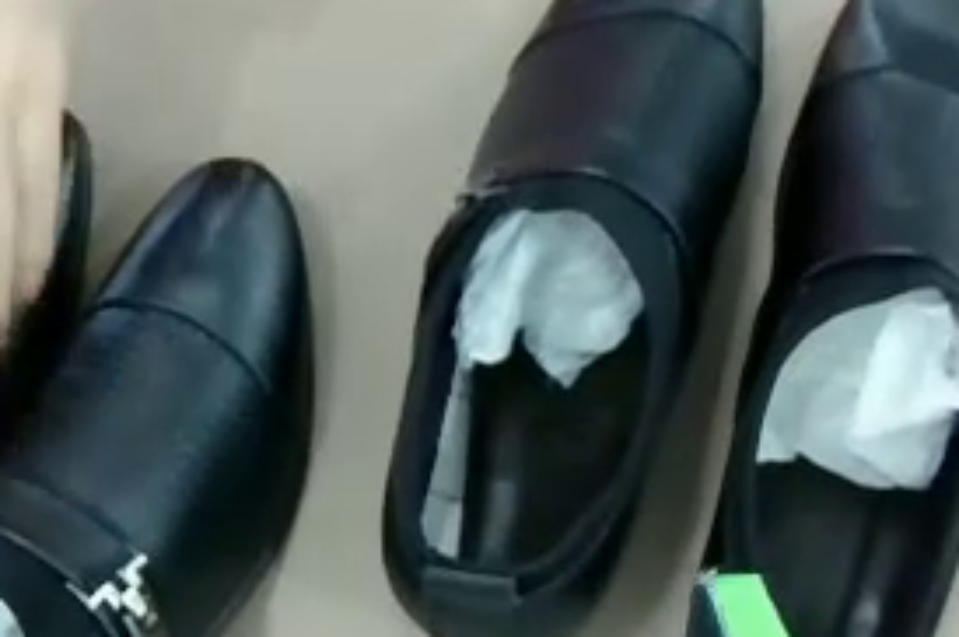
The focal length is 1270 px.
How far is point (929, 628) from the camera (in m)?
0.299
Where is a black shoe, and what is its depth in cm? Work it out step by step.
Location: (631, 96)
Edges: (443, 235), (702, 308)
Span in the image = sqrt((702 - 443)^2 + (308 - 235)^2) = 269 px
True span ≈ 7.6 cm
Distance from the camera = focal length * true span / span in the image = 1270 * 7.6 / 269 = 35.9 cm
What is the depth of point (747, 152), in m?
0.392
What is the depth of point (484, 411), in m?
0.371
